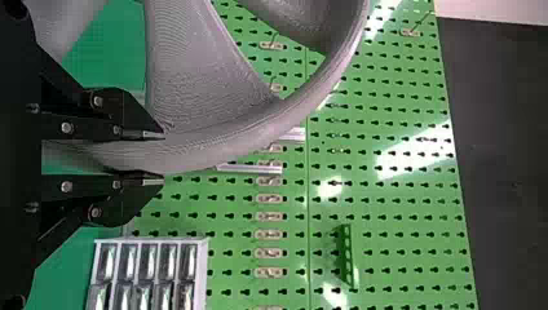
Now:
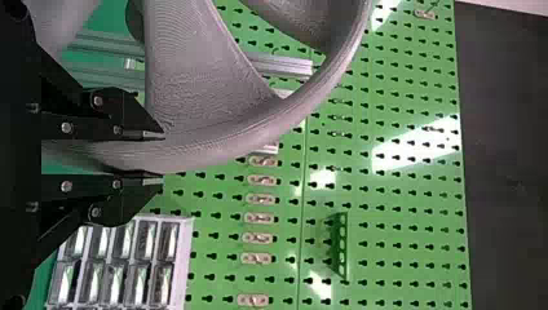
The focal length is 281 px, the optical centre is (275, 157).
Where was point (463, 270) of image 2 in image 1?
[466, 272]
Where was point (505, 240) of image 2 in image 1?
[507, 241]
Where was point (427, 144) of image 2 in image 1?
[422, 153]
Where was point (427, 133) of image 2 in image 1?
[421, 143]
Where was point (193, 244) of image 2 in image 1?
[209, 263]
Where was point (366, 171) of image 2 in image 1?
[366, 183]
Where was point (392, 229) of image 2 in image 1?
[394, 237]
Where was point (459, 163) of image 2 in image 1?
[454, 169]
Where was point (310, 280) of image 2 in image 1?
[321, 290]
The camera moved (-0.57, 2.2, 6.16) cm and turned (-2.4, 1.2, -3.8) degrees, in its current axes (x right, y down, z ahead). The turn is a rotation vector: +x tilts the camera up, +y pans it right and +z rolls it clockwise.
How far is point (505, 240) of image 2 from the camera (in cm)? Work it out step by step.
Same point in image 1: (507, 241)
Lens distortion: small
Corrected for the turn = (507, 241) rotated by (2.4, -1.2, 3.8) degrees = (489, 242)
Disparity in x = 489 − 505 = -16 px
Pixels from centre = 489 − 275 = 214 px
Depth = (focal length × move right − pixels from centre × move ahead) / disparity = (281 × (-0.57) − 214 × 6.16) / (-16) = (-160.17 − 1318.24) / (-16) = -1478.41 / (-16) = 92.4 cm
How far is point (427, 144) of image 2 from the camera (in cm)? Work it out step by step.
Same point in image 1: (422, 153)
Lens distortion: small
Corrected for the turn = (422, 153) rotated by (2.4, -1.2, 3.8) degrees = (415, 151)
Disparity in x = 415 − 427 = -12 px
Pixels from centre = 415 − 275 = 140 px
Depth = (focal length × move right − pixels from centre × move ahead) / disparity = (281 × (-0.57) − 140 × 6.16) / (-12) = (-160.17 − 862.4) / (-12) = -1022.57 / (-12) = 85.2 cm
